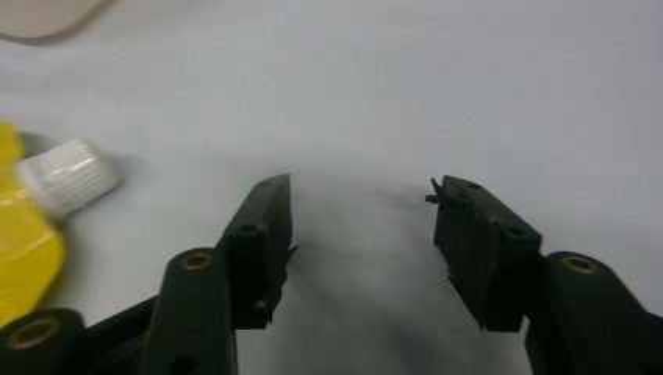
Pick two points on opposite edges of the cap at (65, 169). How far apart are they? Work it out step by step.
Physical size ≈ 2.2 cm
Edge pixels: (54, 147), (82, 205)
Size in pixels = √((82 − 54)² + (205 − 147)²) = 64 px
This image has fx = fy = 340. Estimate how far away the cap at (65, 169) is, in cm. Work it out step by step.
Depth = focal length × physical size ÷ size in pixels = 340 × 2.2 ÷ 64 = 11.7 cm
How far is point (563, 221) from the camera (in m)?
0.128
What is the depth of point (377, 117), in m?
0.153
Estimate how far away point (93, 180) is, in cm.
11.9
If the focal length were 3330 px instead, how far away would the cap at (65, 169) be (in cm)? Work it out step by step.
Depth = focal length × physical size ÷ size in pixels = 3330 × 2.2 ÷ 64 = 114.5 cm
